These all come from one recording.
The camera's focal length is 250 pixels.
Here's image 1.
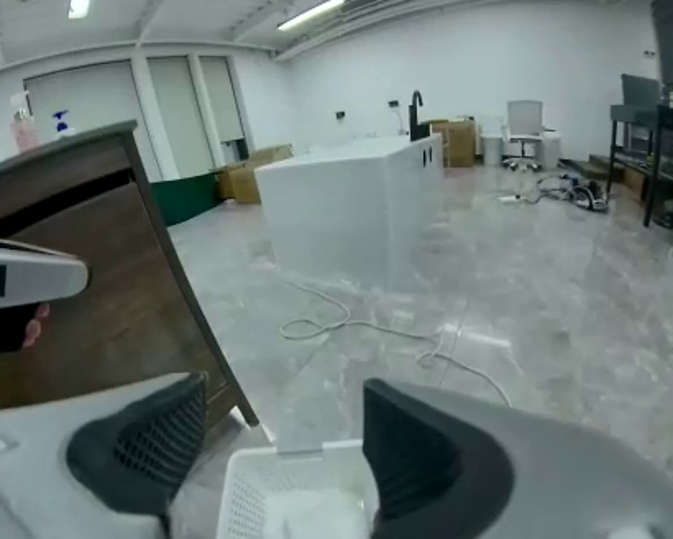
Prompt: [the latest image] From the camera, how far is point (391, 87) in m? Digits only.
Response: 3.917

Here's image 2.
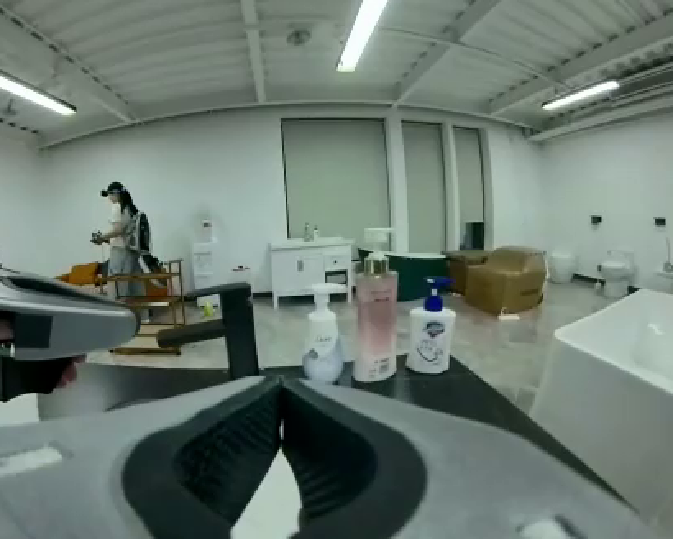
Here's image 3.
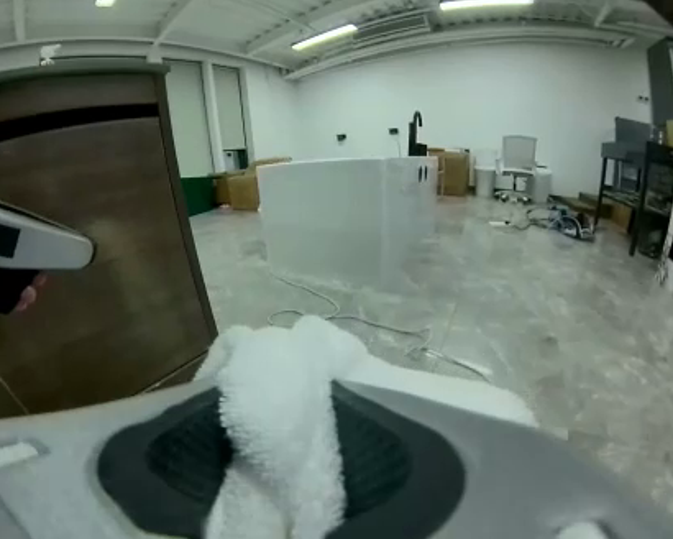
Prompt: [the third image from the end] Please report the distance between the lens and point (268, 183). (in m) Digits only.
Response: 1.184

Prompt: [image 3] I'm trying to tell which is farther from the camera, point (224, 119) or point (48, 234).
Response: point (224, 119)

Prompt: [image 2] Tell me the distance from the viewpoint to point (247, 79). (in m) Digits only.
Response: 2.450

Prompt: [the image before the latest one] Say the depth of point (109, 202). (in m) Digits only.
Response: 2.612

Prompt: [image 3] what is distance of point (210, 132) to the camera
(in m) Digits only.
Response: 3.595

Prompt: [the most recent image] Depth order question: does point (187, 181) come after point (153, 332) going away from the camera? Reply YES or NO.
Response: YES

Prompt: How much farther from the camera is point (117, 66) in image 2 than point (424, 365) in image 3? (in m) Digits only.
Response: 0.739

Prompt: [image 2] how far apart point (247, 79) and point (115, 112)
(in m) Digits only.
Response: 1.770

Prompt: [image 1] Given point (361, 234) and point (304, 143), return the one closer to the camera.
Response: point (361, 234)

